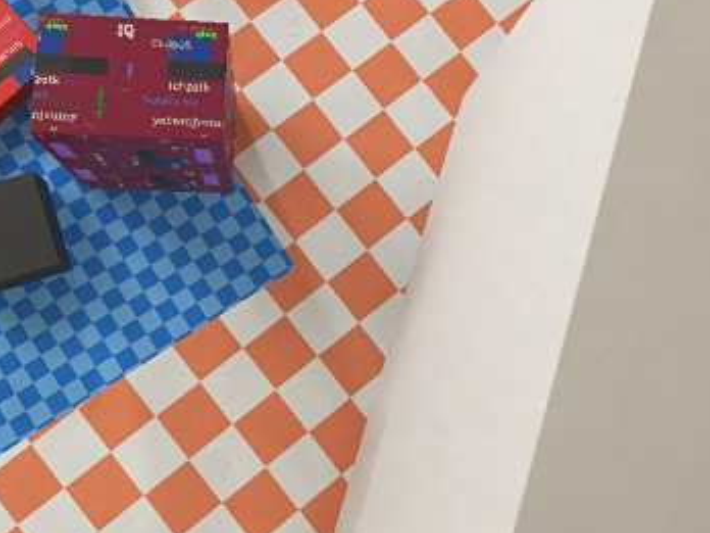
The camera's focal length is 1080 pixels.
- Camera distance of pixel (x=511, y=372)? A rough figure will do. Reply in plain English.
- Somewhere near 36 cm.
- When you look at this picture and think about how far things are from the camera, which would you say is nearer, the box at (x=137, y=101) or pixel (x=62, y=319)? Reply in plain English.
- It's the box at (x=137, y=101).
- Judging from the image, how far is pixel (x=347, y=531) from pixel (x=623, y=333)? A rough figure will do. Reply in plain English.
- About 40 cm, straight-line.
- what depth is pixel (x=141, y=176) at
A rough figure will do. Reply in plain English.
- Depth: 70 cm.
